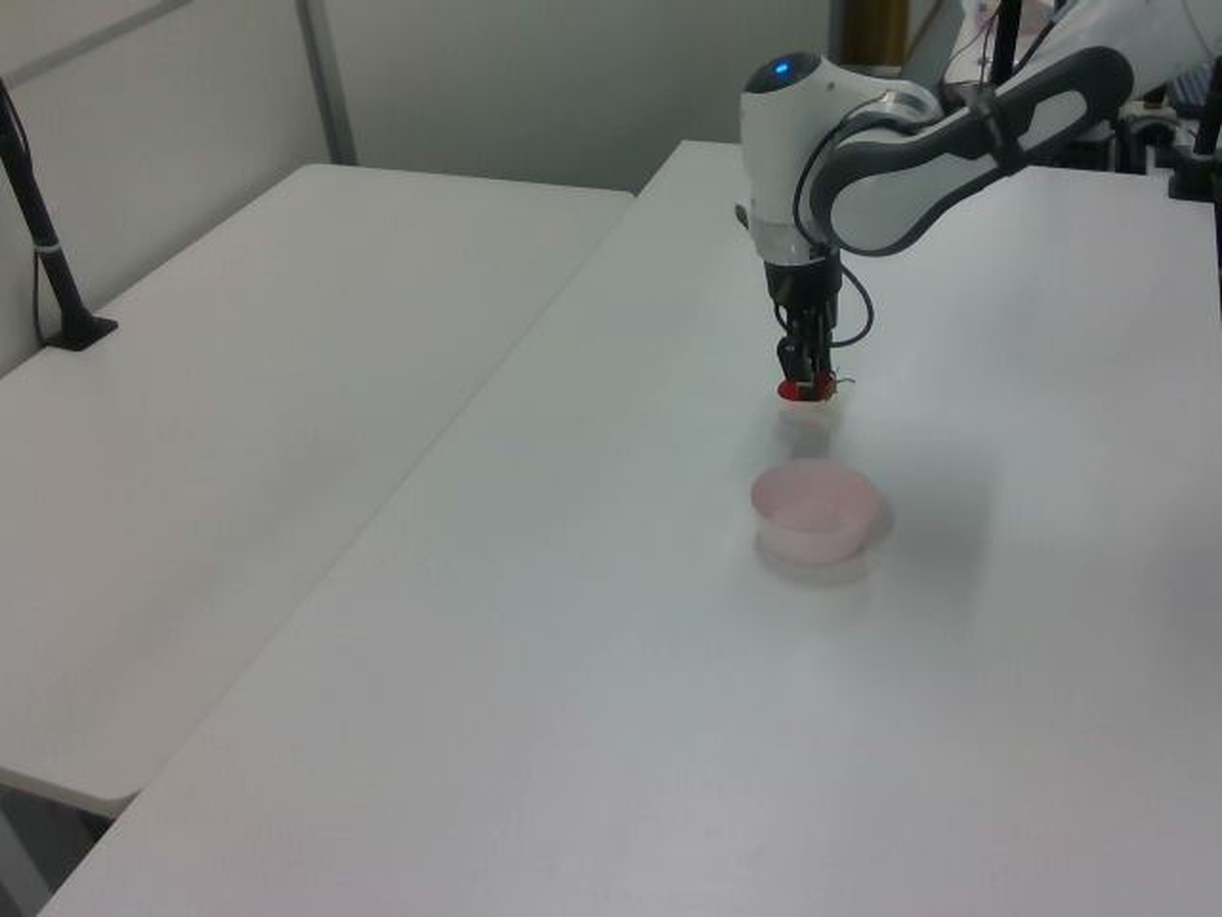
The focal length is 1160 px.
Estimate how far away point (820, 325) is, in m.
1.170
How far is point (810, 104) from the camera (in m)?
1.003
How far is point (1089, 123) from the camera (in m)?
0.884
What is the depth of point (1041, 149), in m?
0.901
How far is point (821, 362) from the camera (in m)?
1.257
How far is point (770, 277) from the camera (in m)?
1.144
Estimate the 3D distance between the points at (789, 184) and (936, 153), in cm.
16.3
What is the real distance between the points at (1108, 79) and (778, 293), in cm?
36.9
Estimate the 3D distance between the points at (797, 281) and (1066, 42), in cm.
33.1
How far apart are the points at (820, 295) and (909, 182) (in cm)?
21.7
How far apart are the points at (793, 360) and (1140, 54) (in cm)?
41.5
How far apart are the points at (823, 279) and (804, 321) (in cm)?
4.8
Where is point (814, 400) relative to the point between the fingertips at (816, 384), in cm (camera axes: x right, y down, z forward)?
-0.6, 1.7, -2.1
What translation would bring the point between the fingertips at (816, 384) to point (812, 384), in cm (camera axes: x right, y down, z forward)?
-1.1, 0.2, -3.9
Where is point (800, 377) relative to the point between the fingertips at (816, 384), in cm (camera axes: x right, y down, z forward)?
-2.7, -0.3, -6.8
